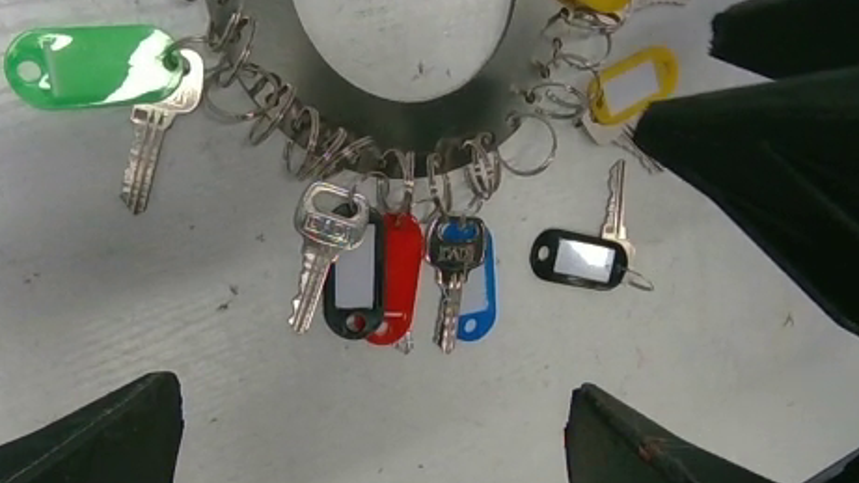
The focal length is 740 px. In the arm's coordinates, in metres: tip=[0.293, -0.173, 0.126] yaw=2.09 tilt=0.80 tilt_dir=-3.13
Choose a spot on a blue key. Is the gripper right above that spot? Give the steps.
Blue key: at (477, 284)
Where the gripper would land: (236, 297)
Error right in the picture ≈ 0.094 m
Error up in the picture ≈ -0.002 m
Picture right, in the arm's axes = (cos(yaw), sin(yaw)) = (cos(2.09), sin(2.09)) = (-0.496, 0.868)
Picture up, in the arm's axes = (-sin(yaw), cos(yaw)) = (-0.868, -0.496)
Move = error right · picture right + error up · picture up = 0.094 · (-0.496, 0.868) + (-0.002) · (-0.868, -0.496) = (-0.045, 0.083) m
Target = tip + move = (0.293, -0.173) + (-0.045, 0.083) = (0.248, -0.090) m
Length of the move = √((-0.045)² + 0.083²) = 0.094 m
Lined up (within 0.02 m)? 0.094 ≥ 0.02, so no
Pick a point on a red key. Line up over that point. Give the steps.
Red key: at (395, 275)
Where the gripper would land: (236, 297)
Error right in the picture ≈ 0.058 m
Error up in the picture ≈ 0.004 m
Picture right, in the arm's axes = (cos(yaw), sin(yaw)) = (cos(2.09), sin(2.09)) = (-0.496, 0.868)
Picture up, in the arm's axes = (-sin(yaw), cos(yaw)) = (-0.868, -0.496)
Move = error right · picture right + error up · picture up = 0.058 · (-0.496, 0.868) + 0.004 · (-0.868, -0.496) = (-0.032, 0.048) m
Target = tip + move = (0.293, -0.173) + (-0.032, 0.048) = (0.261, -0.125) m
Length of the move = √((-0.032)² + 0.048²) = 0.058 m
Lined up to begin with (within 0.02 m)? 0.058 ≥ 0.02, so no
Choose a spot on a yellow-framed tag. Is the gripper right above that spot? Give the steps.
Yellow-framed tag: at (632, 82)
Where the gripper would land: (236, 297)
Error right in the picture ≈ 0.165 m
Error up in the picture ≈ 0.077 m
Picture right, in the arm's axes = (cos(yaw), sin(yaw)) = (cos(2.09), sin(2.09)) = (-0.496, 0.868)
Picture up, in the arm's axes = (-sin(yaw), cos(yaw)) = (-0.868, -0.496)
Move = error right · picture right + error up · picture up = 0.165 · (-0.496, 0.868) + 0.077 · (-0.868, -0.496) = (-0.149, 0.105) m
Target = tip + move = (0.293, -0.173) + (-0.149, 0.105) = (0.144, -0.068) m
Length of the move = √((-0.149)² + 0.105²) = 0.182 m
Lined up (within 0.02 m)? 0.182 ≥ 0.02, so no
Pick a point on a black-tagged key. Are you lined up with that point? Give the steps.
Black-tagged key: at (576, 254)
Where the gripper would land: (236, 297)
Error right in the picture ≈ 0.142 m
Error up in the picture ≈ 0.008 m
Picture right, in the arm's axes = (cos(yaw), sin(yaw)) = (cos(2.09), sin(2.09)) = (-0.496, 0.868)
Picture up, in the arm's axes = (-sin(yaw), cos(yaw)) = (-0.868, -0.496)
Move = error right · picture right + error up · picture up = 0.142 · (-0.496, 0.868) + 0.008 · (-0.868, -0.496) = (-0.077, 0.119) m
Target = tip + move = (0.293, -0.173) + (-0.077, 0.119) = (0.216, -0.054) m
Length of the move = √((-0.077)² + 0.119²) = 0.142 m
Lined up (within 0.02 m)? 0.142 ≥ 0.02, so no
